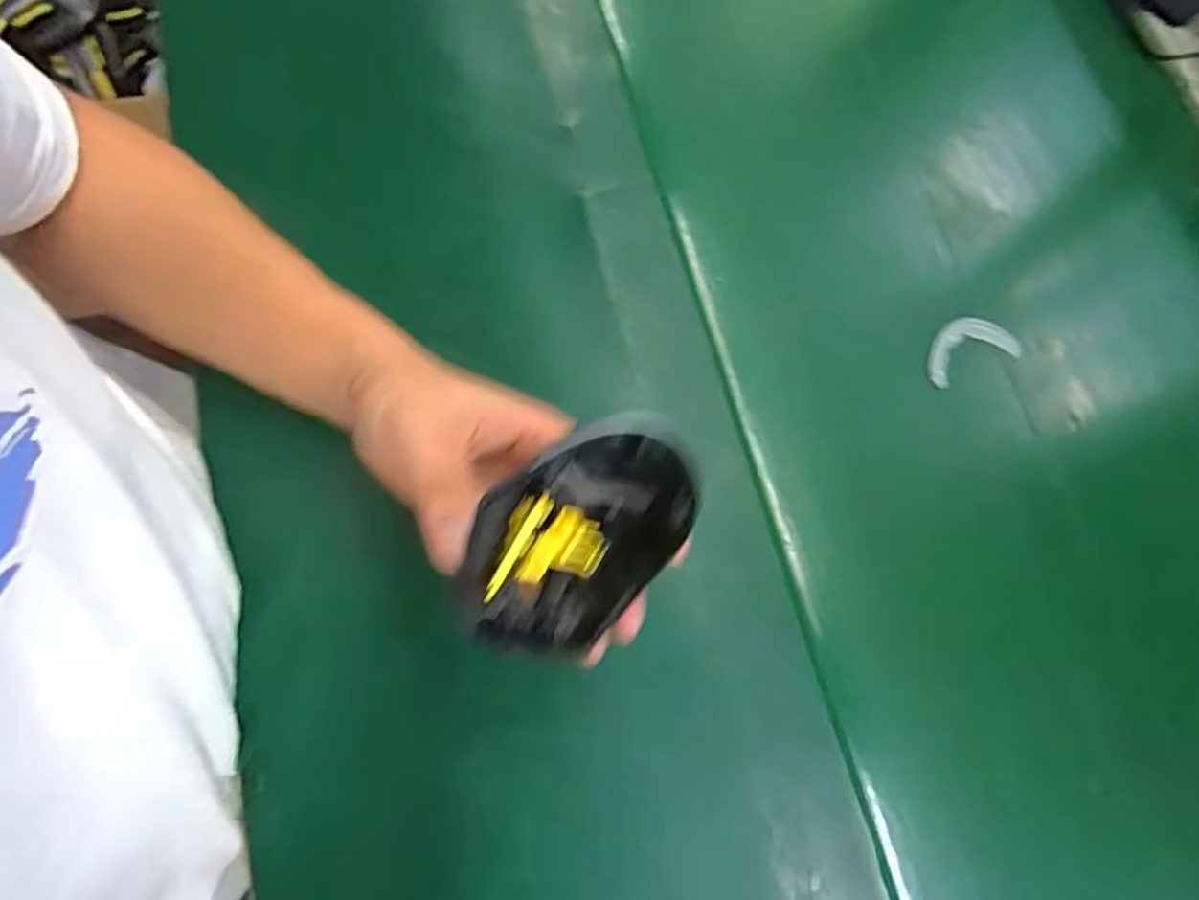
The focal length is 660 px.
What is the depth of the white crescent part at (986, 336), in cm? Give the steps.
Edges: (927, 377), (1018, 340)
Actual span ~ 6.2 cm
Span in pixels = sqrt((1018 - 927)**2 + (377 - 340)**2) = 98 px
Depth = focal length * actual span / span in pixels = 660 * 6.2 / 98 = 41.8 cm
